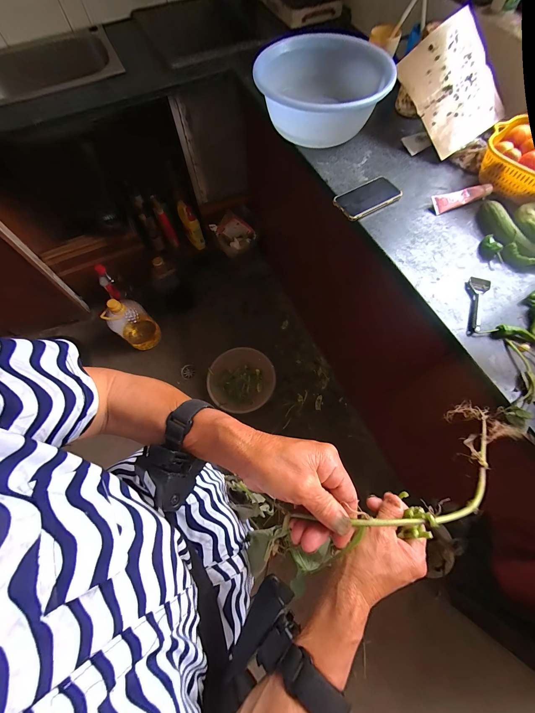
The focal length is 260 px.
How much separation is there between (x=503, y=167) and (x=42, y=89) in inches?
50.85

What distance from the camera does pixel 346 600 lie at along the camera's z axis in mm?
243

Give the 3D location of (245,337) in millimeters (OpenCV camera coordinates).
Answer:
(-127, -109, 1517)

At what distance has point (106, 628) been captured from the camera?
154mm

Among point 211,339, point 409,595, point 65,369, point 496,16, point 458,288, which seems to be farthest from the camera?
point 211,339

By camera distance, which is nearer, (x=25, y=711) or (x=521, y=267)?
(x=25, y=711)

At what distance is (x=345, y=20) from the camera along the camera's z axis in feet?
3.011

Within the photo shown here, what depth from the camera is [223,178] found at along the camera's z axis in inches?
45.47

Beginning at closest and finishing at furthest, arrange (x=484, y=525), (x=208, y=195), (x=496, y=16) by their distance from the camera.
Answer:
1. (x=496, y=16)
2. (x=484, y=525)
3. (x=208, y=195)

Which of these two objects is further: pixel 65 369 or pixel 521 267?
pixel 521 267

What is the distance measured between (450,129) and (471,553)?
4.226 ft

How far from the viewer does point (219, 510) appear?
1.205 ft

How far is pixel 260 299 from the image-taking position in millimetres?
1492

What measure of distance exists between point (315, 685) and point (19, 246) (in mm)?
1515

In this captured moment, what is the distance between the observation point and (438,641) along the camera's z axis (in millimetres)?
865

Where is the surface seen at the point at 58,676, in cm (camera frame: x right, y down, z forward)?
(-10.0, 15.3, 12.3)

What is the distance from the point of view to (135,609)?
175 millimetres

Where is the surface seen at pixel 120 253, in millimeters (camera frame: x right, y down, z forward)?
(-716, -502, 1260)

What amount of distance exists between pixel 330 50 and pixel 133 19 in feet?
2.751

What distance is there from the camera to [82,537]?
0.158m

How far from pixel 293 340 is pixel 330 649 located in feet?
4.051

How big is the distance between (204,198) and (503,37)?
1.057 metres
